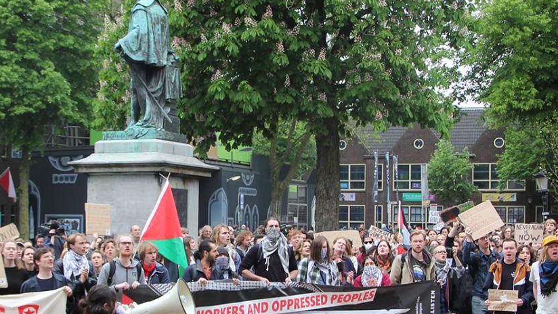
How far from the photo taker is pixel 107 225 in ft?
50.1

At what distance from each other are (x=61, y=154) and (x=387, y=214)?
102 feet

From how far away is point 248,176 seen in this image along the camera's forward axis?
4330 centimetres

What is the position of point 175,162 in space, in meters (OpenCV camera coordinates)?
(-1.71, 0.08, 16.28)

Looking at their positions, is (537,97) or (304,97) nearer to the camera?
(304,97)

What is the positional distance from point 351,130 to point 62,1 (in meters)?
14.3

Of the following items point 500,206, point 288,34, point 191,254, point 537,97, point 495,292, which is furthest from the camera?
point 500,206

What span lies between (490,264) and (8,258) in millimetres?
6250

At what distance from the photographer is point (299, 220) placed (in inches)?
2351

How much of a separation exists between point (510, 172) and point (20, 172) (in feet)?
101

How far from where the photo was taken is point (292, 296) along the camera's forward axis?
11673mm

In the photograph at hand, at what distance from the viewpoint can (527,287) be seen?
1231cm

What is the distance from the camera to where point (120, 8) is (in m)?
44.7

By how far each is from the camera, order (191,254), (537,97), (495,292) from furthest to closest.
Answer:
(537,97)
(191,254)
(495,292)

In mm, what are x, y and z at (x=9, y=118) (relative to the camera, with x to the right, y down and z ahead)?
(-11225, -1618, 41197)

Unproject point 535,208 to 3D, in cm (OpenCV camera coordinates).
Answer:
(1907, 385, 7349)

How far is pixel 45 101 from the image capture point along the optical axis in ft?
135

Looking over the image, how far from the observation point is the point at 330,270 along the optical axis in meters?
12.4

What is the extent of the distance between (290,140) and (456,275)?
92.9ft

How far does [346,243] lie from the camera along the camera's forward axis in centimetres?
1355

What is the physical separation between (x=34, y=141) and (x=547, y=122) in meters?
21.0

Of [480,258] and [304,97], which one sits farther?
[304,97]
